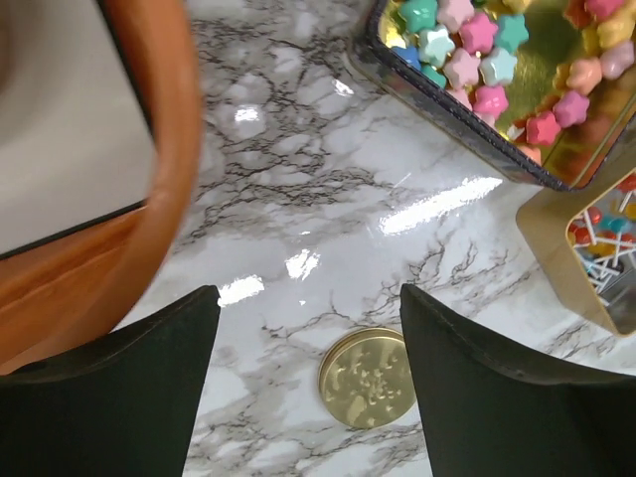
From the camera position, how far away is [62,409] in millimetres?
62

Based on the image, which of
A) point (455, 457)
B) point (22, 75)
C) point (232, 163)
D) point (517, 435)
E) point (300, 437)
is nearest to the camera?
point (517, 435)

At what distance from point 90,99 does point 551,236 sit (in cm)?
29.5

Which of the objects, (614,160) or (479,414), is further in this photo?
(614,160)

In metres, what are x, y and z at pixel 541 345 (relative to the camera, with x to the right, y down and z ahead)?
(0.193, 0.089, 0.337)

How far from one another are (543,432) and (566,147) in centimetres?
28.0

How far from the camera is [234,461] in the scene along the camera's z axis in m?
0.313

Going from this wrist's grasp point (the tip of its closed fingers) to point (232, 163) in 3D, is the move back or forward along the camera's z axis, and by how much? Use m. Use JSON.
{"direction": "forward", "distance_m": 0.105}

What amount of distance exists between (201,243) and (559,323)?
305 mm

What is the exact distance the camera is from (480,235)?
0.299m

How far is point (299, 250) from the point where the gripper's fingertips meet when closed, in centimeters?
12.9

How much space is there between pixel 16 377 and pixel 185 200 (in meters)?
0.048

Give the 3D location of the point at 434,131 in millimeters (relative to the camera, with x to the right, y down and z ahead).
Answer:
(80, -78, 272)

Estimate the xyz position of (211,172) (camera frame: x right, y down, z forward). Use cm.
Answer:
(-7.1, -4.6, 25.3)

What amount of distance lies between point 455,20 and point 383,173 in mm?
102

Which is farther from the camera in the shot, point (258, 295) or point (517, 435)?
point (258, 295)

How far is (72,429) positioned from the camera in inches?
2.55

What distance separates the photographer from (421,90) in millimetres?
219

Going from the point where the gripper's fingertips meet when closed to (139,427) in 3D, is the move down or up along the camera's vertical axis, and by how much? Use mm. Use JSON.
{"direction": "down", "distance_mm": 24}

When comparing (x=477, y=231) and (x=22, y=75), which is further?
(x=477, y=231)

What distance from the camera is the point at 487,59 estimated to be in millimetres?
246

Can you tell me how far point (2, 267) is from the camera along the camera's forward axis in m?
0.211

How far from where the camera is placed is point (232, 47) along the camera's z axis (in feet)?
0.775

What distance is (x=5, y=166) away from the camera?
19.7 centimetres

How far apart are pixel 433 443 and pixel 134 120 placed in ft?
0.643

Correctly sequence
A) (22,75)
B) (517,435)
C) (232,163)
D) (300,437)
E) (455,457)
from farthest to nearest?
(300,437) > (232,163) > (22,75) > (455,457) > (517,435)

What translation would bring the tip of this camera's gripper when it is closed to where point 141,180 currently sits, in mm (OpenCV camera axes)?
(-89, -52, 58)
